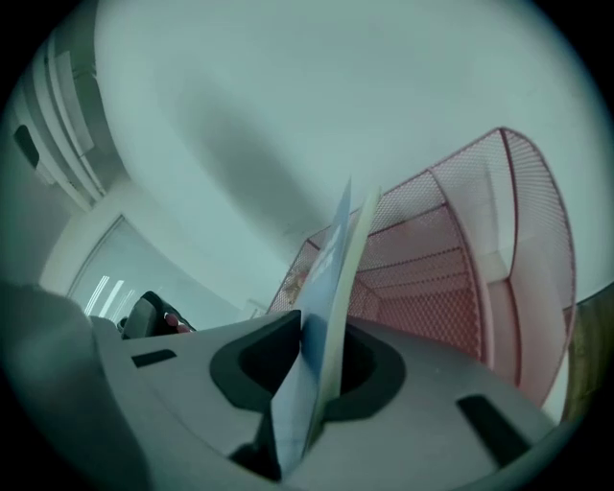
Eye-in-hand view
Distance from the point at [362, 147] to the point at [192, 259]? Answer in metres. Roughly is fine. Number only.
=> 1.46
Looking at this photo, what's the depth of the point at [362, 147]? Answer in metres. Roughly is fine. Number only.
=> 0.21
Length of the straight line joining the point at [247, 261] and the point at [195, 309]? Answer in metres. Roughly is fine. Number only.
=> 0.88
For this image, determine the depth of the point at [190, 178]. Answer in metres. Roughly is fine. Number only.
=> 0.40
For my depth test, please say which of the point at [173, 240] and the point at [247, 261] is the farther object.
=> point at [173, 240]
